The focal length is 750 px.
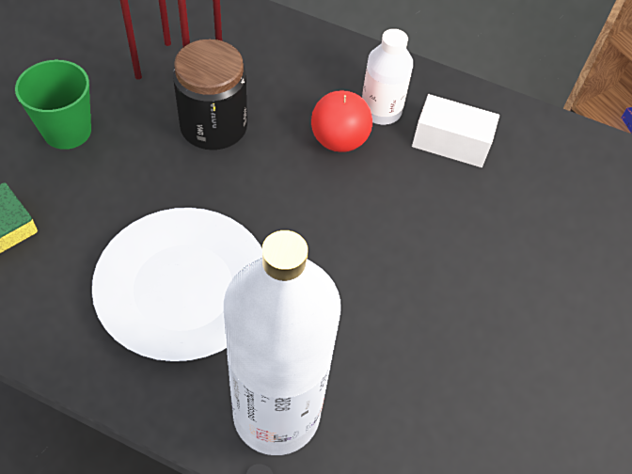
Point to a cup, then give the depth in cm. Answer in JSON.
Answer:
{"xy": [56, 93], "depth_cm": 92.2}

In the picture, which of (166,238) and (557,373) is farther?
(166,238)

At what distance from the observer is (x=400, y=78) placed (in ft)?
2.98

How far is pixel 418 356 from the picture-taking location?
799mm

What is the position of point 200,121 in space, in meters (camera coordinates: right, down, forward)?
(-0.136, -0.136, 0.885)

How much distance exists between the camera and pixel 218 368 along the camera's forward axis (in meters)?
0.78

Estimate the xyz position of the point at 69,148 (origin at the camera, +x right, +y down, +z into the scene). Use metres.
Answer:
(-0.304, -0.109, 0.920)

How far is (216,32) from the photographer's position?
3.159 feet

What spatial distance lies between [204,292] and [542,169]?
455mm

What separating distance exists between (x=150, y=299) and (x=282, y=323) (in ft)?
1.08

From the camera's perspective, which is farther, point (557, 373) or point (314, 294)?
point (557, 373)

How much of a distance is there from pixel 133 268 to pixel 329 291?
1.149 ft

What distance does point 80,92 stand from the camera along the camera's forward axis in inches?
36.02

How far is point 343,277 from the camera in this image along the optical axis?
33.32 inches

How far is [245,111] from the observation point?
0.92 m

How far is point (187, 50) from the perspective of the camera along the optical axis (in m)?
0.87

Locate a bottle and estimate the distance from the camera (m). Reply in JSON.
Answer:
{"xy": [279, 344], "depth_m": 0.531}

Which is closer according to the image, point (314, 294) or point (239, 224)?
point (314, 294)

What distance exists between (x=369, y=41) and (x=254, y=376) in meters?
0.63
